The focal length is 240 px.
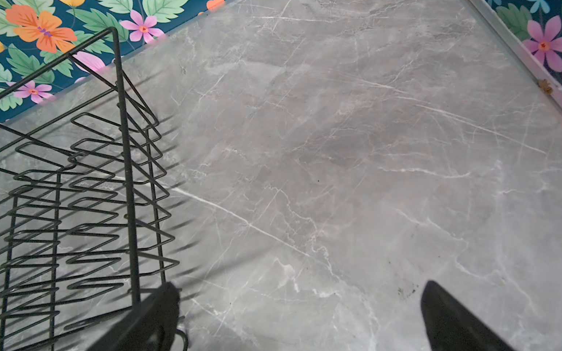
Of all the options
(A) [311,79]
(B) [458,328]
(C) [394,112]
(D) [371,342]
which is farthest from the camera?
(A) [311,79]

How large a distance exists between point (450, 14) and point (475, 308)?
11.50 inches

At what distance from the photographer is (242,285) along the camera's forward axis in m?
0.273

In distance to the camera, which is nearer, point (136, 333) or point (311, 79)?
point (136, 333)

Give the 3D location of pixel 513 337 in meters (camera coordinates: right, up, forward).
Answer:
(0.184, -0.119, 0.195)

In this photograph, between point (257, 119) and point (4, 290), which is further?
point (4, 290)

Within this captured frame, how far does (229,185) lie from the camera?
30.6 centimetres

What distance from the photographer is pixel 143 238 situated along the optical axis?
321 millimetres

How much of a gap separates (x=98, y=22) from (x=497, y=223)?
573 mm

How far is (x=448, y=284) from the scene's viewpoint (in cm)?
21.6

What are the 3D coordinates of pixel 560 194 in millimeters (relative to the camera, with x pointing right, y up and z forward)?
(244, -16, 203)

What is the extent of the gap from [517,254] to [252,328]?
25.0 centimetres

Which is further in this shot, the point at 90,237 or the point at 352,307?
the point at 90,237

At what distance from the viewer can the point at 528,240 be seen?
204 mm

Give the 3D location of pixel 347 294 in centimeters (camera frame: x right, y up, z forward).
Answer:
(6.4, -10.5, 24.0)

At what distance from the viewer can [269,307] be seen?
260 millimetres

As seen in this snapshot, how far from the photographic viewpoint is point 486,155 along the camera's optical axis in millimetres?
227

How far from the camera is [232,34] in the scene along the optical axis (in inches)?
14.48

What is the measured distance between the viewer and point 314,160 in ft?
0.921

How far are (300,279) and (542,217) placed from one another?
22.2 cm

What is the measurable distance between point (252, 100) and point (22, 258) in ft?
1.167

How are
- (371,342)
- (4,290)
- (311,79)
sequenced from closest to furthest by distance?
1. (371,342)
2. (311,79)
3. (4,290)

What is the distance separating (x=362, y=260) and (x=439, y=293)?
167mm
